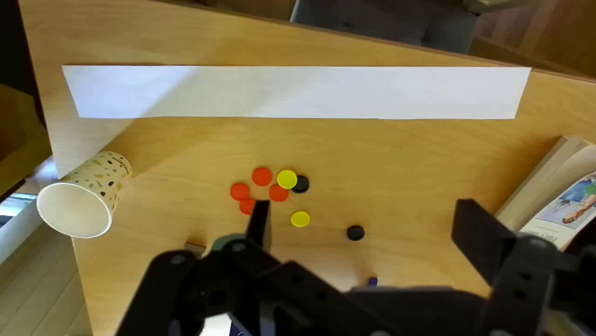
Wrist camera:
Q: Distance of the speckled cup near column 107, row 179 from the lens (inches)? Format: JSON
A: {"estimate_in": 18.1}
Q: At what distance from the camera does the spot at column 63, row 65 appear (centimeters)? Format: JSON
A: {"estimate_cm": 44.9}
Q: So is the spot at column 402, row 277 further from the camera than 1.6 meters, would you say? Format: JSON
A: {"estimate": false}
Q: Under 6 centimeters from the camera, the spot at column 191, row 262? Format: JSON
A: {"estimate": false}
